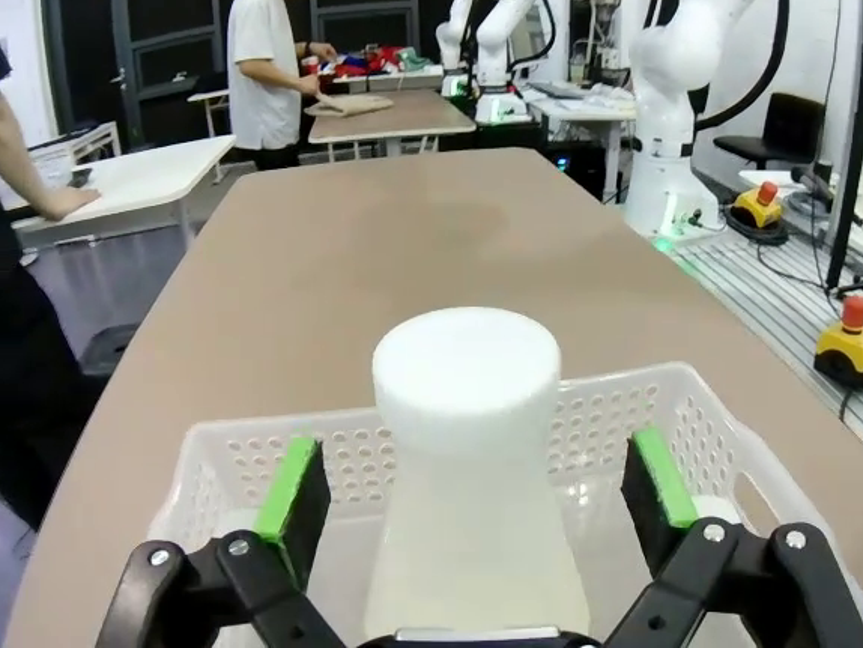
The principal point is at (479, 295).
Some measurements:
(1) The camera defines the axes x right, y down, z forward. What's the position of the flask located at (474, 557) relative to it in centimeters?
Solution: (-0.1, 7.6, 14.7)
